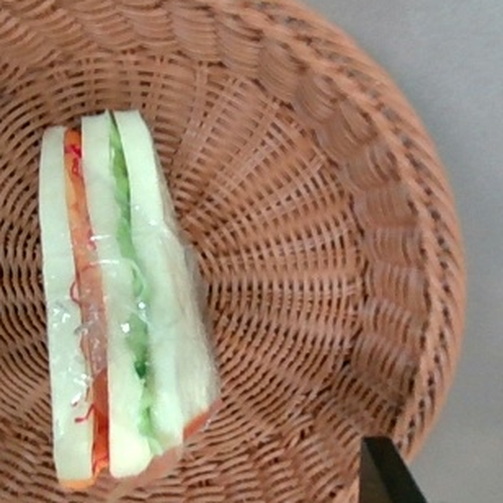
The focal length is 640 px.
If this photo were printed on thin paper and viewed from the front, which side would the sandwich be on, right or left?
Left
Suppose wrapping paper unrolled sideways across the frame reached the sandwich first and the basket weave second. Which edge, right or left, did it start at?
Left
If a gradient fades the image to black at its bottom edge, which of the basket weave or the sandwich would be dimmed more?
The sandwich
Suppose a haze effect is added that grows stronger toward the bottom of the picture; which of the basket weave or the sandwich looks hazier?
The sandwich
